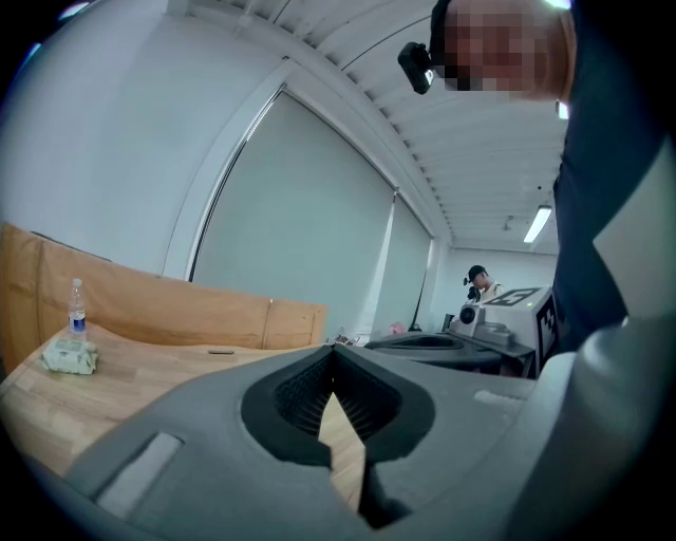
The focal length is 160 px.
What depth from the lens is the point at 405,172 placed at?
6.495ft

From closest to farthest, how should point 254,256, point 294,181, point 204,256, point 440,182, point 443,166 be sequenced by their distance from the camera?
point 204,256 → point 254,256 → point 294,181 → point 443,166 → point 440,182

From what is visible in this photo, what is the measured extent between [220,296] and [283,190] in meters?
0.840

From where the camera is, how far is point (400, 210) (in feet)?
7.705

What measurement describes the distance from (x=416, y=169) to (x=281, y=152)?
6.613 ft

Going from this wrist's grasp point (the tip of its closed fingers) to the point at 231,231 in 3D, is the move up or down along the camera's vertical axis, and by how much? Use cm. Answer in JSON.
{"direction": "up", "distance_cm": 28.1}

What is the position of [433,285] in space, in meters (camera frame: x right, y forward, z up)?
(2.155, 3.253, -0.385)

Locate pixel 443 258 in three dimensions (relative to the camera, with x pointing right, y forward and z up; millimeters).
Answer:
(2644, 3567, 261)

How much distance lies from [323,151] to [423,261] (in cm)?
293.1

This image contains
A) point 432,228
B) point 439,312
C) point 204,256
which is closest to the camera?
point 204,256

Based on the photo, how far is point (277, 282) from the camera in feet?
3.667

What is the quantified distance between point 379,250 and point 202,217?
183.0 centimetres

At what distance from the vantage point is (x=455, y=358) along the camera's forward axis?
0.086 meters

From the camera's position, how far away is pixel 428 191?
2428 millimetres

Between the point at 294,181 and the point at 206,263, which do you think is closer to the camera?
the point at 206,263

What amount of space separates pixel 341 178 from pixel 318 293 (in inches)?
45.03

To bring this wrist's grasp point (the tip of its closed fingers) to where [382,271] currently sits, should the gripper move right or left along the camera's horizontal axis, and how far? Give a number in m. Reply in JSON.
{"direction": "right", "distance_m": 0.596}

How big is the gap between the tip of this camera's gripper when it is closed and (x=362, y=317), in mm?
1878

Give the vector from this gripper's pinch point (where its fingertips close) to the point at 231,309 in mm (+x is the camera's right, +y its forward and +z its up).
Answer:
(-532, 583, -147)

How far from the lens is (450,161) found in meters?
1.742

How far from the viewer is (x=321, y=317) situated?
1.094 m

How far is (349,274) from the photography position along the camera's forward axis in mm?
1642

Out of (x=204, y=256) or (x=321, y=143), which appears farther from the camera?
(x=321, y=143)

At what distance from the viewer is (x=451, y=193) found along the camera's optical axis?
7.882ft

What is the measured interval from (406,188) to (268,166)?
2.044m

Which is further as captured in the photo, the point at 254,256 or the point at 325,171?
the point at 325,171

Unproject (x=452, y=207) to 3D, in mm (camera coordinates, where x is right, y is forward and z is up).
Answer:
(2392, 2777, 1275)
